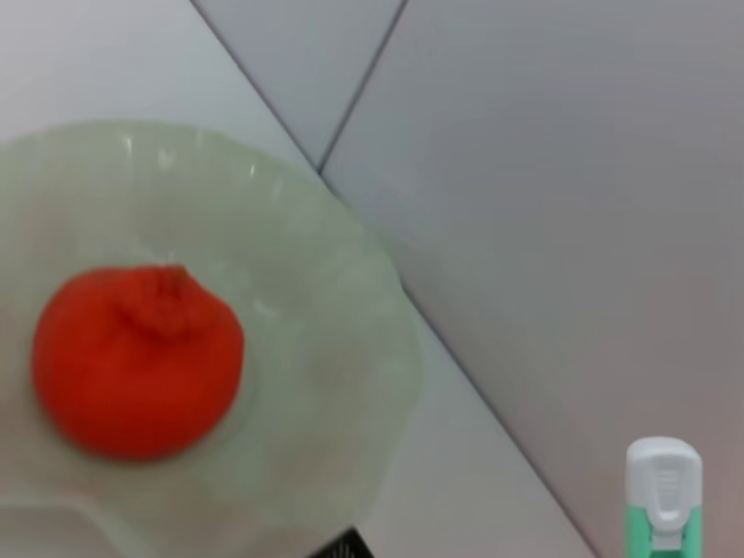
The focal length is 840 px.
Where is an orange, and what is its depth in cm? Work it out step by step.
Position in the image: (137, 361)
Edges: (138, 267), (138, 460)
Apparent span = 460 − 267 = 193 px
Actual span ≈ 7.9 cm
Distance from the camera = focal length × actual span ÷ apparent span = 840 × 7.9 ÷ 193 = 34.4 cm
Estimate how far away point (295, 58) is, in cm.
52.3
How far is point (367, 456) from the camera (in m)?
0.389
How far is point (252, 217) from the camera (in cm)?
43.7
